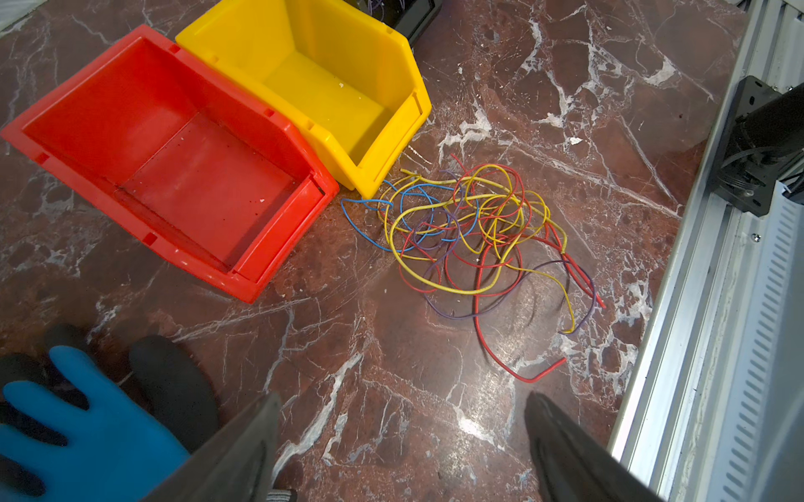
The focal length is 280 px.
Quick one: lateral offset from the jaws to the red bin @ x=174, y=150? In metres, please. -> 0.220 metres to the left
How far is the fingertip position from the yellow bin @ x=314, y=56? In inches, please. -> 13.6 inches
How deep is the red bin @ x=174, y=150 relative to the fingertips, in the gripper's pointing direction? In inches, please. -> 8.8 inches
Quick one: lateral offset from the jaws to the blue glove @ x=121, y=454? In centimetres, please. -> 18.6 centimetres to the left
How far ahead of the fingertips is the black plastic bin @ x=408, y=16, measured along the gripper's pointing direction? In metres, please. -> 0.311 metres
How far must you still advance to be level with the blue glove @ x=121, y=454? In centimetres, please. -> 4.7 centimetres
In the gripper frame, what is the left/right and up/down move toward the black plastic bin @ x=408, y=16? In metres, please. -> 0.009 metres to the right, then 0.160 metres up
